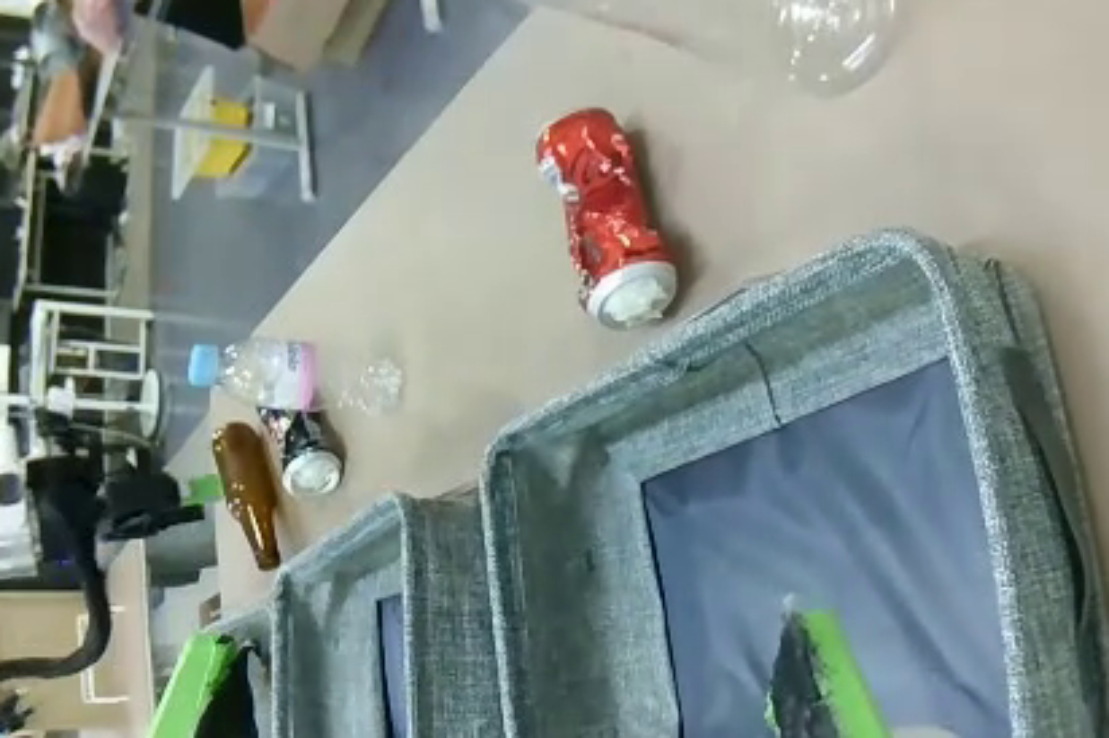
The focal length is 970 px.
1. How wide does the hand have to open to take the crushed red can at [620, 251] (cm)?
The crushed red can at [620, 251]: about 4.3 cm.
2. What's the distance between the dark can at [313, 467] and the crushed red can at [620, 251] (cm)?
Straight line: 48.3 cm.
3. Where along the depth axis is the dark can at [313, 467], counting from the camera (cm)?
It's 89.9 cm away.
